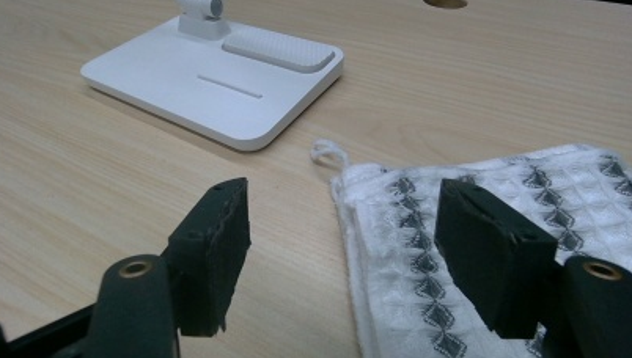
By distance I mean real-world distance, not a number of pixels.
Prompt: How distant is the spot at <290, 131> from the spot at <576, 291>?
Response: 7.0 in

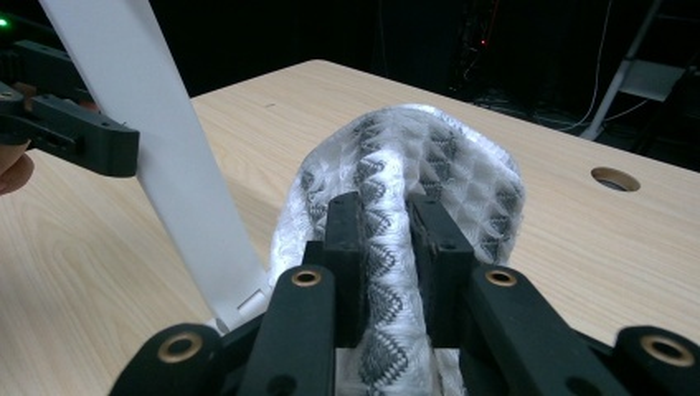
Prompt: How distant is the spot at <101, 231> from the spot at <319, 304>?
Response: 13.3 in

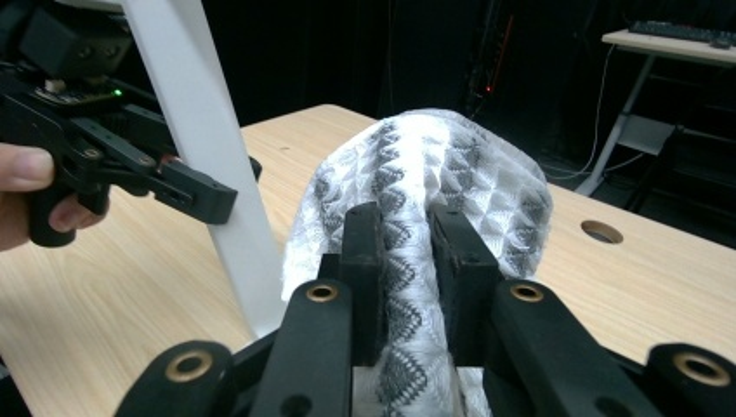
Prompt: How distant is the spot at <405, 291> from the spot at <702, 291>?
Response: 18.6 in

